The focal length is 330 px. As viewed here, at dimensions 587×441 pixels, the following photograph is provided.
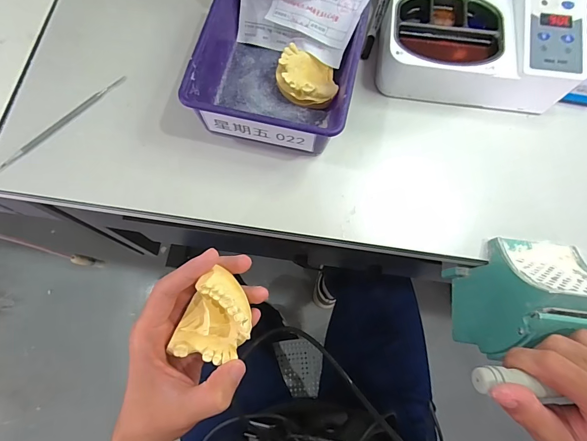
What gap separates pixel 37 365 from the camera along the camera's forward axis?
1.056 m

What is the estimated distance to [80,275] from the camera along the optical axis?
45.38 inches

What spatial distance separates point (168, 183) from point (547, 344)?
353 mm

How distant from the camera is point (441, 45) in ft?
1.202

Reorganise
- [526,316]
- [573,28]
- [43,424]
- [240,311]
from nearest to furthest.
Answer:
[240,311] < [526,316] < [573,28] < [43,424]

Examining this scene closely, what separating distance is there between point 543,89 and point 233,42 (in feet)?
1.107

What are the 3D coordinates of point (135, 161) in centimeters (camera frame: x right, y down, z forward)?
(-17.2, -6.4, 35.3)

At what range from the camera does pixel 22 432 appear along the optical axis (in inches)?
38.93

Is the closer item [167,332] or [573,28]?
[167,332]

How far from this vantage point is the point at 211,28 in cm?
33.3

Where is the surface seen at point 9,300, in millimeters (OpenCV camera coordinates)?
(-968, 273, 1083)

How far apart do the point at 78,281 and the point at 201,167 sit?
1074 mm

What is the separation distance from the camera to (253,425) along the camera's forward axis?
18.98 inches

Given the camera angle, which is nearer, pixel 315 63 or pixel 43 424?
pixel 315 63

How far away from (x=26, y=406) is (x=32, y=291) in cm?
36.1

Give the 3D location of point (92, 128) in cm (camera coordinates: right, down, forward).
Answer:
(-22.5, -10.2, 36.1)

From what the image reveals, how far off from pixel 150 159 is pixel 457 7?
36.8 cm

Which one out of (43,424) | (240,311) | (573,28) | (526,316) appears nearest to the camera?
(240,311)

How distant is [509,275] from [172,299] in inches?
11.20

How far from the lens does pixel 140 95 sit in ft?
1.232

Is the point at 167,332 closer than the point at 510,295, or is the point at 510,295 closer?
the point at 167,332

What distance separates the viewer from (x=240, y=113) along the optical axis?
299 millimetres

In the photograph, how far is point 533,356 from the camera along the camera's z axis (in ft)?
0.782
